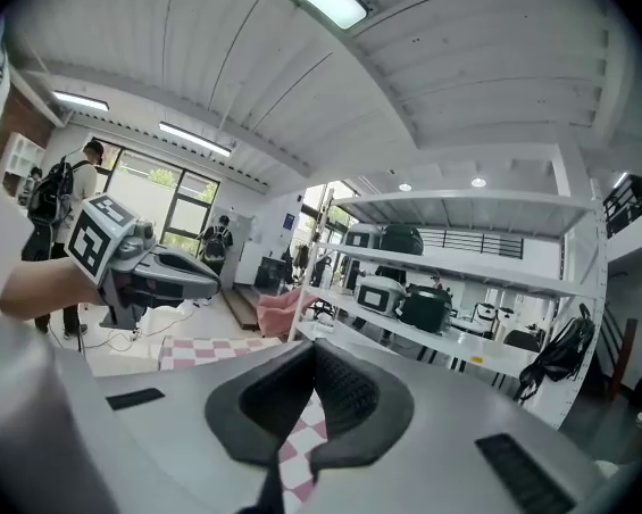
Which is further into the scene, the point at (192, 221) or the point at (381, 224)? Tell me briefly. Farther: the point at (192, 221)
Find the depth of the point at (192, 138). In metres, please. Tell me briefly. 1.81 meters, roughly.
what is distance of the point at (165, 326) to the camera
In metres, please. Tell me briefly. I'd say 1.61 meters.
Give the 3D distance separating the point at (248, 263) and the point at (381, 224). In metres, please. Tell me briefly. It's about 3.38 meters.
